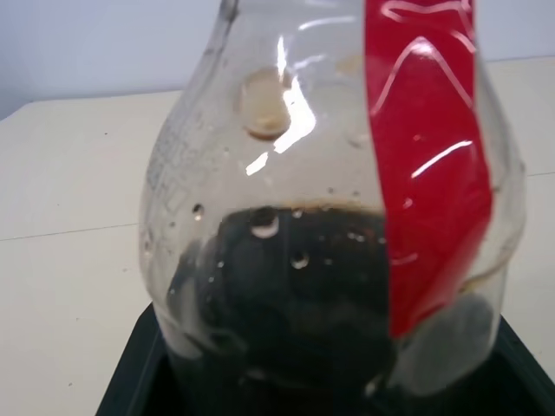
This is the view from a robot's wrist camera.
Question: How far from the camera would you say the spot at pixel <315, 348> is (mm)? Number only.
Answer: 82

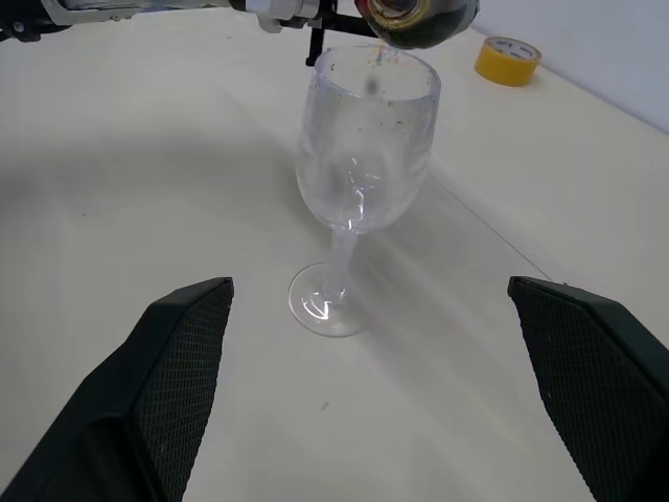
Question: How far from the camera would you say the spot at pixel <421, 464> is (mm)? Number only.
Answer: 244

